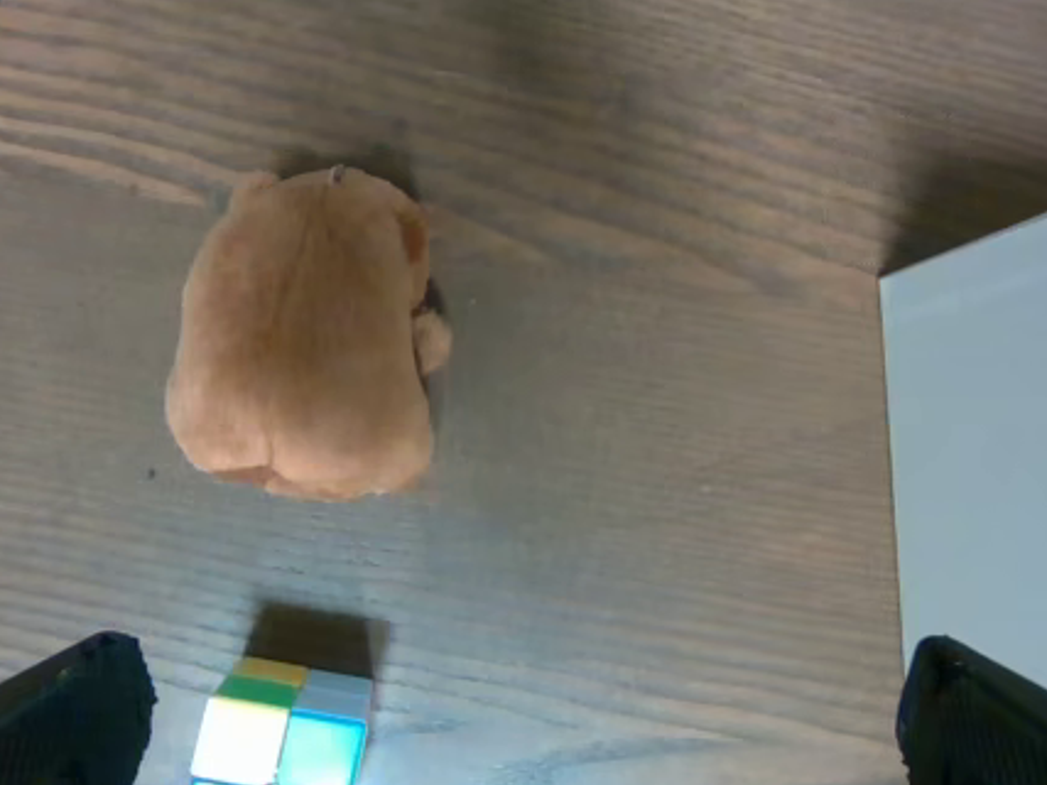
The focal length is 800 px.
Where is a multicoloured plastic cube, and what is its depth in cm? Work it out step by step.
Position in the image: (288, 717)
Edge pixels: (196, 742), (355, 771)
Apparent size = √((355 - 196)² + (771 - 742)²) = 162 px
Physical size ≈ 5.1 cm
Depth = focal length × physical size / apparent size = 800 × 5.1 / 162 = 25.2 cm
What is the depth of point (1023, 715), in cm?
7.2
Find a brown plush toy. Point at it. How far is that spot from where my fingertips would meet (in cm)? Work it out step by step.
Where the fingertips would meet: at (507, 679), depth ≈ 9.5 cm
Brown plush toy: at (315, 342), depth ≈ 22.7 cm
Ahead = object depth - fingertip depth = 22.7 - 9.5 = 13.2 cm
Right of the fingertips ≈ -5.6 cm
Down from the fingertips ≈ -4.9 cm
Total distance = √(ahead² + right² + down²) = √(13.2² + (-5.6)² + (-4.9)²) = 15.2 cm
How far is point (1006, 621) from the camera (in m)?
0.269
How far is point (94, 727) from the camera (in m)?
0.087
